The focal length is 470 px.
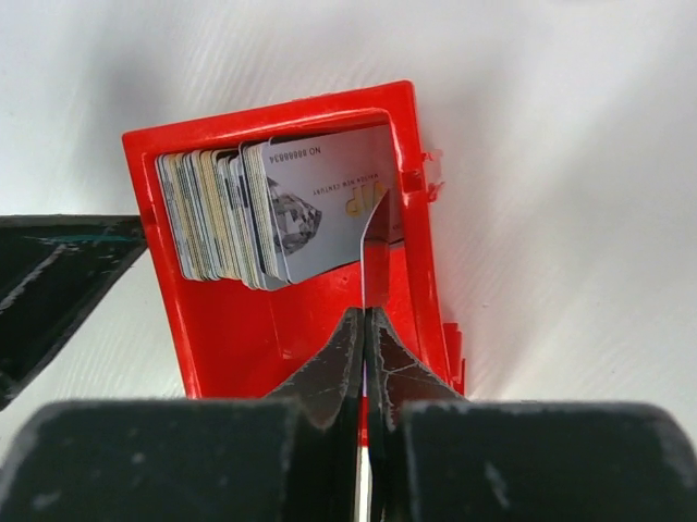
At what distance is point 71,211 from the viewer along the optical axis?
306 mm

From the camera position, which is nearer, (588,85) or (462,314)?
(588,85)

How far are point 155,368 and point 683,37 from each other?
0.346 meters

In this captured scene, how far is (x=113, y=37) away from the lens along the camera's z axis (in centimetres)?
26.7

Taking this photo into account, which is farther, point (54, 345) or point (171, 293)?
point (171, 293)

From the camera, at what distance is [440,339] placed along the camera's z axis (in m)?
0.183

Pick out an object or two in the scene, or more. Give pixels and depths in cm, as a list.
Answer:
- red bin [237,343]: 23.5 cm

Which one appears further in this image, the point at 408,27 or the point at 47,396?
the point at 47,396

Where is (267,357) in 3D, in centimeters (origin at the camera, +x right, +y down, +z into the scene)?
(-4.4, 5.2, 25.7)

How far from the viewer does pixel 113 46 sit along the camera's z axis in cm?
26.9

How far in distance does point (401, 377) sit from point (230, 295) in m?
0.157

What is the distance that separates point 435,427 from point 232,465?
14 millimetres

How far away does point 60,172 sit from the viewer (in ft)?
0.987

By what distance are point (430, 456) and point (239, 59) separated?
0.259 meters

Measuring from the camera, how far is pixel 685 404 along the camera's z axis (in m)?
0.235

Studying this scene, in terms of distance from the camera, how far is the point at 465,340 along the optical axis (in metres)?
0.258

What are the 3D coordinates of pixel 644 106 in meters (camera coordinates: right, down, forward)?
(0.134, -0.070, 0.206)

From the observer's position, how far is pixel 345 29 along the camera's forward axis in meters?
0.233
